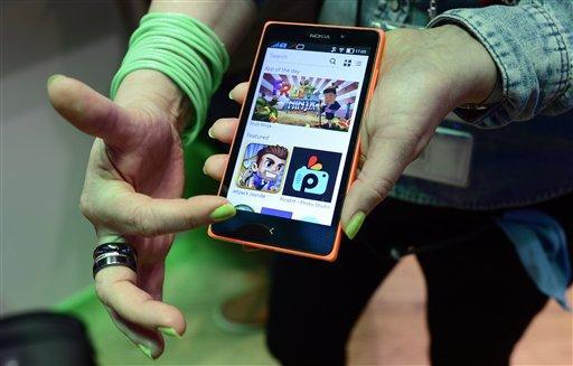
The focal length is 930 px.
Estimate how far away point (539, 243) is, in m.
0.66
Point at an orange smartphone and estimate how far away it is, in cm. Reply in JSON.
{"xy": [299, 138], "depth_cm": 57.7}
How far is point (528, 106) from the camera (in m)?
0.53
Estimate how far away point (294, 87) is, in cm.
58.7
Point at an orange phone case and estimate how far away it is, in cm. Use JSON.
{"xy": [355, 153], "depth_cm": 55.6}
